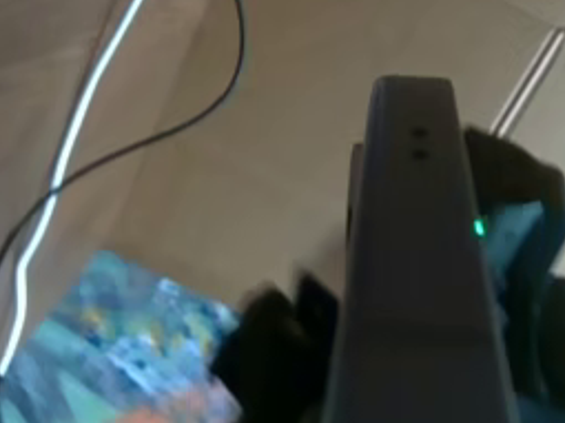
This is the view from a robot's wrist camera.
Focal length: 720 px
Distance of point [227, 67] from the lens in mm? About 998 mm
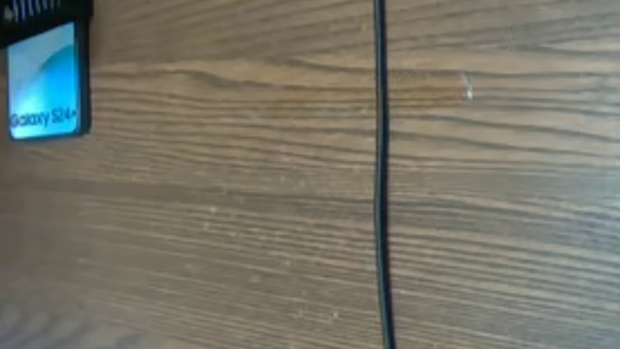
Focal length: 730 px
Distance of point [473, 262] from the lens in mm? About 331 mm
